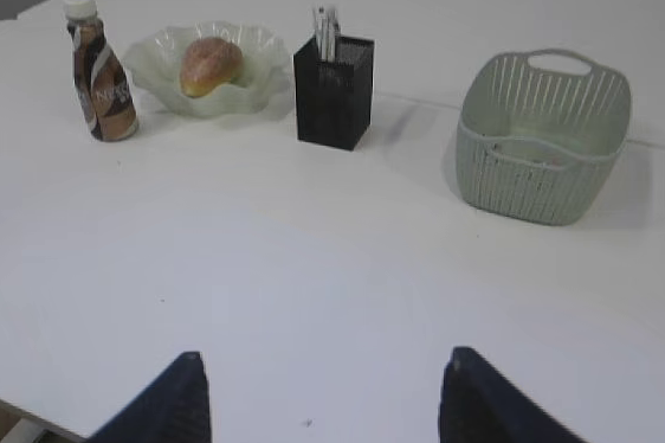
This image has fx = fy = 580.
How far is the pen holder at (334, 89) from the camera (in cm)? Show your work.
Actual size: about 8.9 cm
Edge pixels: (296, 91), (372, 93)
Size in the image = sqrt((372 - 296)^2 + (93 - 91)^2) = 76 px
Depth = focal length * actual size / size in the image = 580 * 8.9 / 76 = 67.9 cm
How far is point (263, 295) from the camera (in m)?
0.512
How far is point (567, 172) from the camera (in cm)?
52.1
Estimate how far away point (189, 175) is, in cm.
65.1
